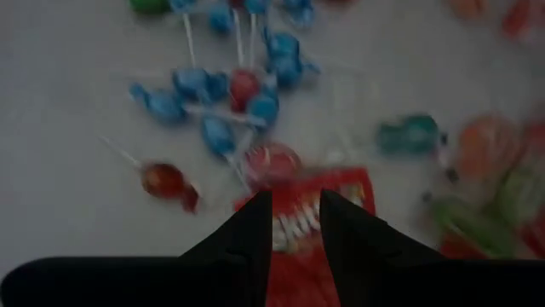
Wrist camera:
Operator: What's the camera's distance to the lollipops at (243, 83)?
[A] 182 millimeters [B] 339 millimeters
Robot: A
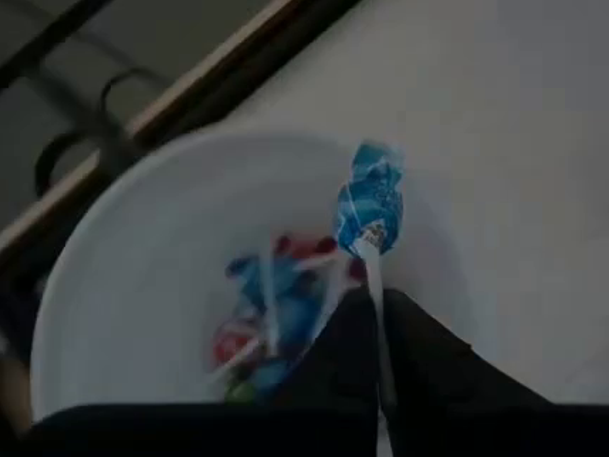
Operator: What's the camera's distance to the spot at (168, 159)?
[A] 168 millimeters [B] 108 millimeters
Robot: A
